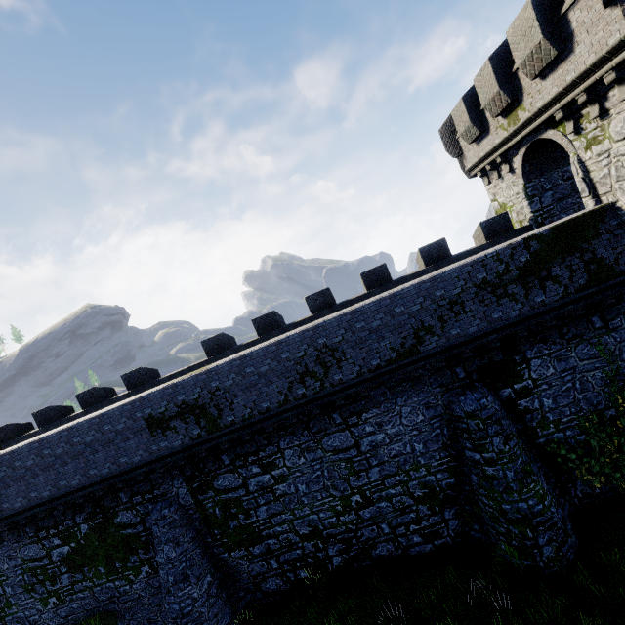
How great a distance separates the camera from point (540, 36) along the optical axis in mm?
9281

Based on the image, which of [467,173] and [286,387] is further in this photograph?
[467,173]

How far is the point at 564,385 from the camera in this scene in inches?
452

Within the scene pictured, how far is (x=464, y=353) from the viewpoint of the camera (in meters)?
11.3

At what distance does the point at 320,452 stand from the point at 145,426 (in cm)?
708

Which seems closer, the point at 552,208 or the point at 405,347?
the point at 405,347

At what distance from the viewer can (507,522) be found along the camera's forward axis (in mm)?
10523

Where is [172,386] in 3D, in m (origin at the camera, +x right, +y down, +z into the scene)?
(-5.49, 2.89, 12.23)

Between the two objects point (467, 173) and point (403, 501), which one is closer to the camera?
point (403, 501)

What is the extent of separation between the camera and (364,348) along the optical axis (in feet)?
37.6

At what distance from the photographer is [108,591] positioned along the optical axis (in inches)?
555

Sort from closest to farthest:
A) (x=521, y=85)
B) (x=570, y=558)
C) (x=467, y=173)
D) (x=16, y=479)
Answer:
(x=570, y=558) → (x=521, y=85) → (x=16, y=479) → (x=467, y=173)

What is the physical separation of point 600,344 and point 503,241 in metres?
5.65

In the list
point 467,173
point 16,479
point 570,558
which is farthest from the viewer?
point 467,173

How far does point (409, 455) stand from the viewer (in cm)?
1226

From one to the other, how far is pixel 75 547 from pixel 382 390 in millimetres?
15407

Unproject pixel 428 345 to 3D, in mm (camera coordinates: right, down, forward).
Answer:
(4163, 1177, 11242)

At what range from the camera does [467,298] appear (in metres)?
11.0

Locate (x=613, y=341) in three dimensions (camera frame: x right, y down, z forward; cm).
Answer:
(1078, 103, 1118)

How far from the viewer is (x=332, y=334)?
37.7 ft

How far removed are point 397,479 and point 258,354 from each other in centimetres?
742

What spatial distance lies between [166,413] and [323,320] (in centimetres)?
727

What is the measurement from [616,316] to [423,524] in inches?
414
